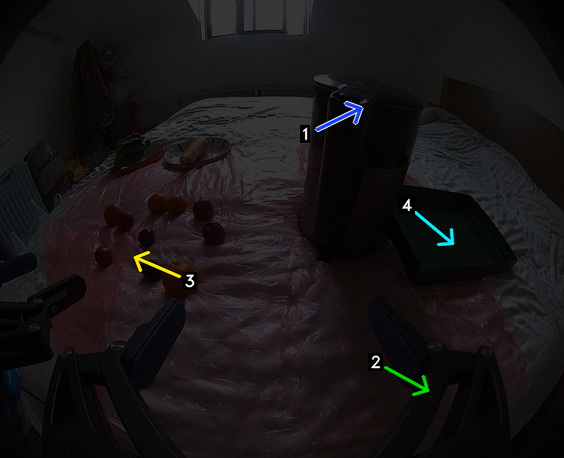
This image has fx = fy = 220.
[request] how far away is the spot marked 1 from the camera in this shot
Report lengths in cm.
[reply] 12.4
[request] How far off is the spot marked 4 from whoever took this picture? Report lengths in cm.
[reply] 30.6
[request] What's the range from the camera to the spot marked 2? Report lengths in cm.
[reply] 4.0
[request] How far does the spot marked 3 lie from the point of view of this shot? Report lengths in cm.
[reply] 27.6
